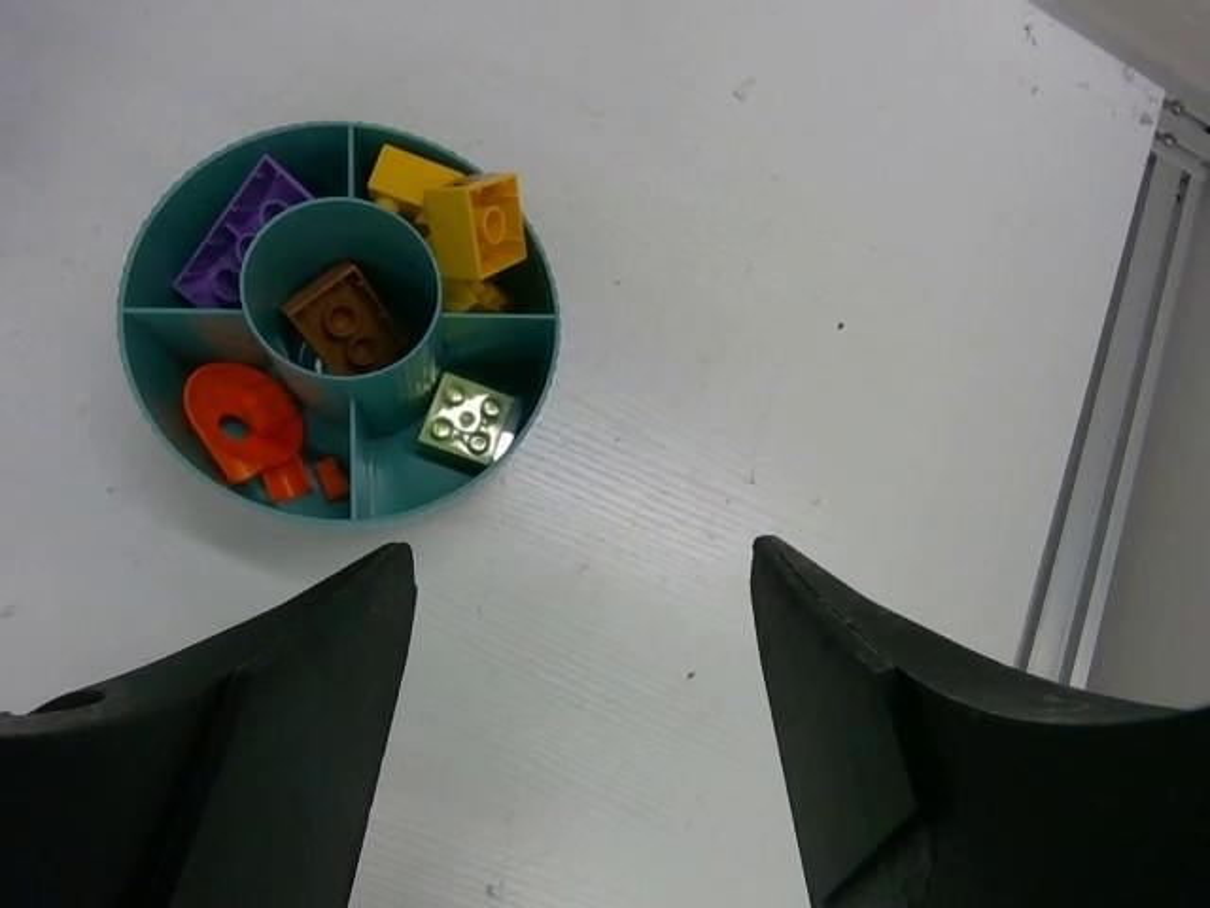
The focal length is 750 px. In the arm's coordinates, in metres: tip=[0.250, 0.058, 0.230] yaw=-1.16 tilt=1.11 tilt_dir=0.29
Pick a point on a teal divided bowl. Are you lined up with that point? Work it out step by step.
Teal divided bowl: at (363, 417)
Going straight down, the gripper lands at: (496, 598)
Gap right in the picture ≈ -0.056 m
Gap up in the picture ≈ 0.064 m
Picture right, in the arm's axes = (cos(yaw), sin(yaw)) = (cos(-1.16), sin(-1.16)) = (0.399, -0.917)
Picture up, in the arm's axes = (-sin(yaw), cos(yaw)) = (0.917, 0.399)
Move = gap right × picture right + gap up × picture up = -0.056 × (0.399, -0.917) + 0.064 × (0.917, 0.399) = (0.036, 0.077) m
New position = tip + move = (0.250, 0.058) + (0.036, 0.077) = (0.286, 0.135) m
Length of the move = √(0.036² + 0.077²) = 0.085 m
Lined up (within 0.02 m)? 0.085 ≥ 0.02, so no
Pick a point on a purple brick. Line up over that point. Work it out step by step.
Purple brick: at (208, 282)
Going straight down, the gripper lands at: (496, 598)
Gap right in the picture ≈ -0.117 m
Gap up in the picture ≈ 0.117 m
Picture right, in the arm's axes = (cos(yaw), sin(yaw)) = (cos(-1.16), sin(-1.16)) = (0.399, -0.917)
Picture up, in the arm's axes = (-sin(yaw), cos(yaw)) = (0.917, 0.399)
Move = gap right × picture right + gap up × picture up = -0.117 × (0.399, -0.917) + 0.117 × (0.917, 0.399) = (0.061, 0.154) m
New position = tip + move = (0.250, 0.058) + (0.061, 0.154) = (0.311, 0.212) m
Length of the move = √(0.061² + 0.154²) = 0.166 m
Already lined up (within 0.02 m)? 0.166 ≥ 0.02, so no
